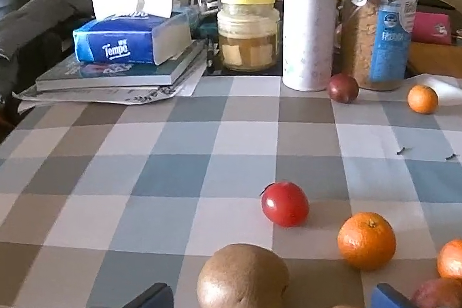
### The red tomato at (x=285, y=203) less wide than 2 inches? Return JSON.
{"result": true}

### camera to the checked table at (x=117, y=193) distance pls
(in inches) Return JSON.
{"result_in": 13.2}

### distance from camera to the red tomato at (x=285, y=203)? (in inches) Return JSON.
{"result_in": 11.4}

